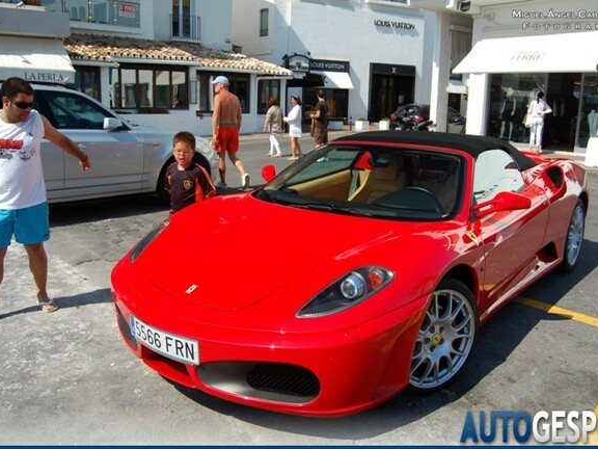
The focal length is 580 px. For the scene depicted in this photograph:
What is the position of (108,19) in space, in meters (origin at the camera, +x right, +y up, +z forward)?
(-8.18, 8.80, 24.70)

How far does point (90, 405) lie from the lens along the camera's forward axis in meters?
3.05

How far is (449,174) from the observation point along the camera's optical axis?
3818mm

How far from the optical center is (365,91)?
34.2 metres

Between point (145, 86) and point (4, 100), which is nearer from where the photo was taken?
point (4, 100)

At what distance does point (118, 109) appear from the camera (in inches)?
932

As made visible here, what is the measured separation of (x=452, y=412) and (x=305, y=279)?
1.05 meters

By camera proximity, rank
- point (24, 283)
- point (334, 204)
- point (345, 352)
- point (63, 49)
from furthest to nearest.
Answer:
point (63, 49) → point (24, 283) → point (334, 204) → point (345, 352)

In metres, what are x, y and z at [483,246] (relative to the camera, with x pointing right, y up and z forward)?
(1.11, -0.13, 3.47)

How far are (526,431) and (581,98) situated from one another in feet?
55.0

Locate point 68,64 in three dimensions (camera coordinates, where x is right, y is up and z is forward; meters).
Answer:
(-8.14, 5.62, 20.28)

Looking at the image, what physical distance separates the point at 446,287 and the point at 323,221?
84 centimetres

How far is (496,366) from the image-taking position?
351cm

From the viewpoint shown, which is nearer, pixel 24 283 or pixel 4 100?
pixel 4 100

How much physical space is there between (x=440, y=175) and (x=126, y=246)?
3.69 metres

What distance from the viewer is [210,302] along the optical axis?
9.21 ft

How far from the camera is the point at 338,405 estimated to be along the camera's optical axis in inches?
103

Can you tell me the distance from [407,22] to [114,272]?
3506 cm

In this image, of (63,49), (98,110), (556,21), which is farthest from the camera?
(63,49)

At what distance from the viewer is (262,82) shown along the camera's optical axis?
2871 centimetres

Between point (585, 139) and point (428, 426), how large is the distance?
16659mm

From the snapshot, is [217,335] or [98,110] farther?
[98,110]

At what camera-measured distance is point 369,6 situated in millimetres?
33212
